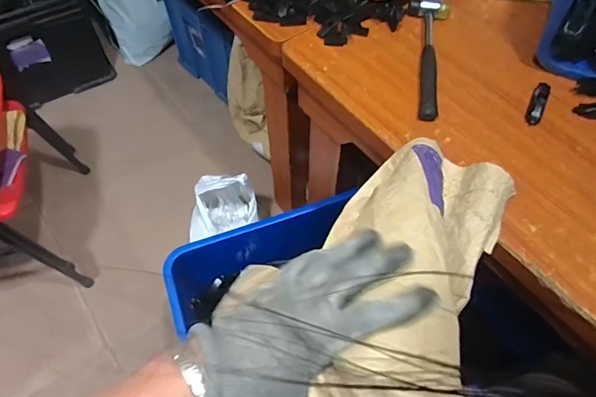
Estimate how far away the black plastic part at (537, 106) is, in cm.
55.6
